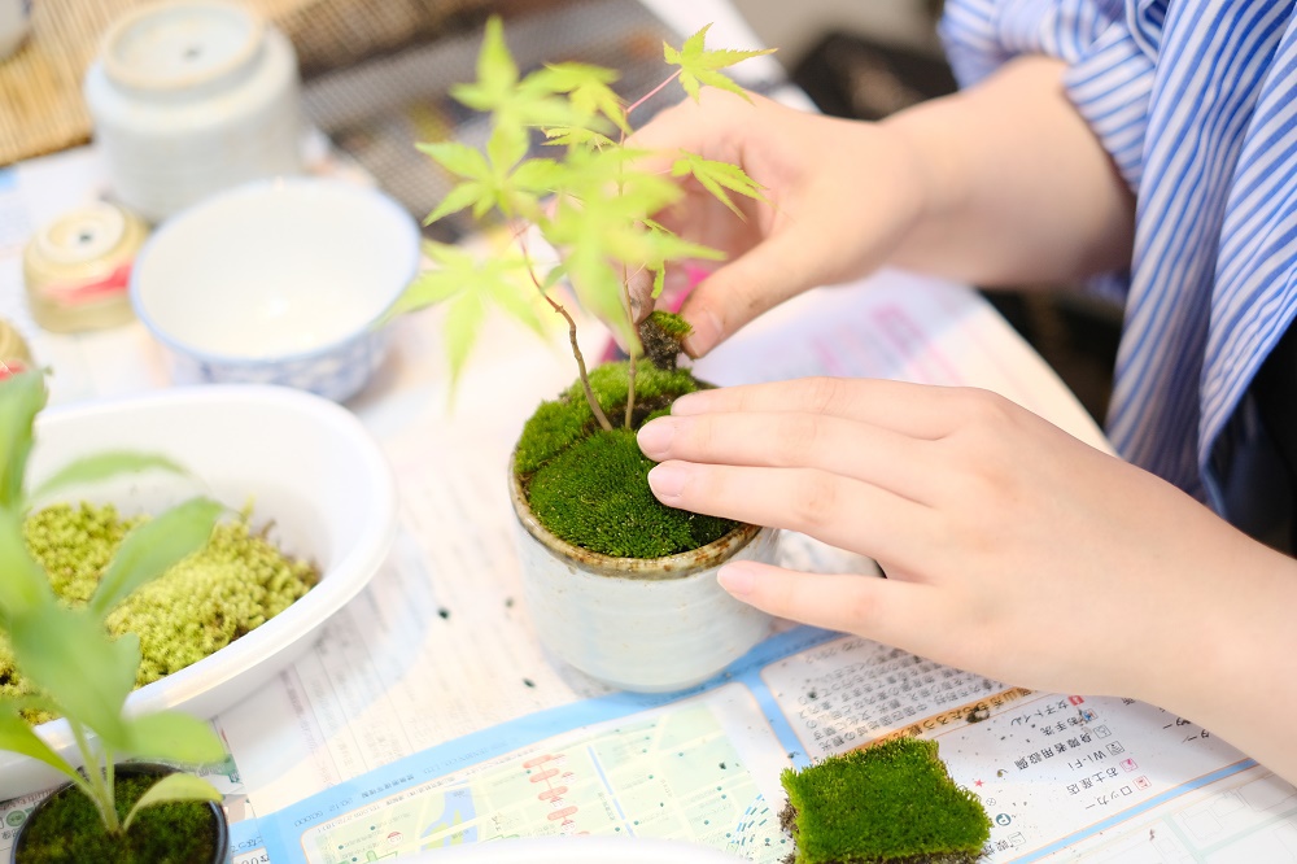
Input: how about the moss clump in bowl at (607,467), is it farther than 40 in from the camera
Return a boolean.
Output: false
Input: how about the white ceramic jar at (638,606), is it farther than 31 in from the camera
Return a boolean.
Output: false
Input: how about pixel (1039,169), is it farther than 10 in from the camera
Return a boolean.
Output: true
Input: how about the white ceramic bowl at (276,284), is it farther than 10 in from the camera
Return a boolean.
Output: true
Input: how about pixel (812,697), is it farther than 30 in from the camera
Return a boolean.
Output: false
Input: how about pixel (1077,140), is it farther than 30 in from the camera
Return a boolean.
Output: false
